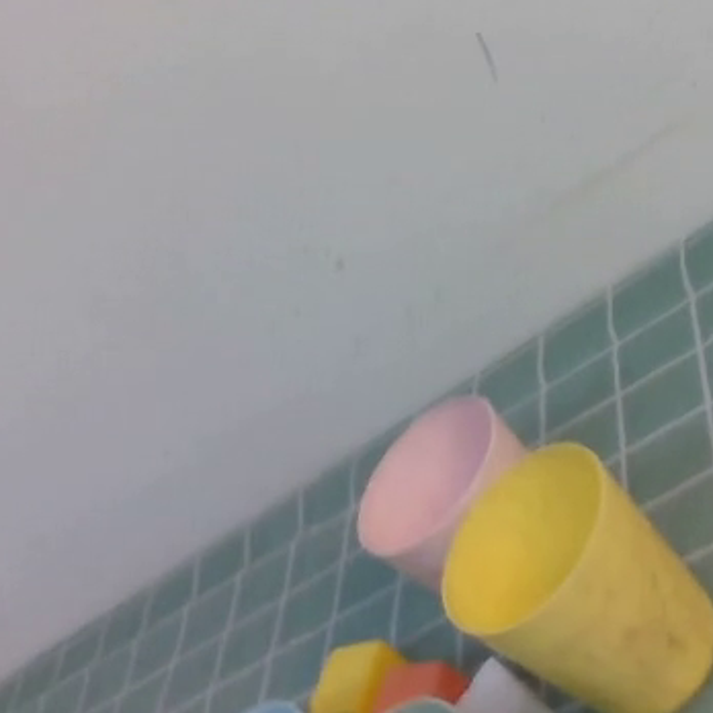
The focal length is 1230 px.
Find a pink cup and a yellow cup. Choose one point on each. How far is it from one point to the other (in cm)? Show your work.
Pink cup: at (453, 451), depth ≈ 58.0 cm
Yellow cup: at (580, 627), depth ≈ 43.8 cm
Offset in the image plane ≈ 6.1 cm
Depth offset = 58.0 - 43.8 = 14.2 cm
Total distance = √(offset in the image plane² + depth offset²) = √(6.1² + 14.2²) = 15.5 cm
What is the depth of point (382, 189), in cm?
69.0
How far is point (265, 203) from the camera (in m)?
0.696
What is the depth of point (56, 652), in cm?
89.8
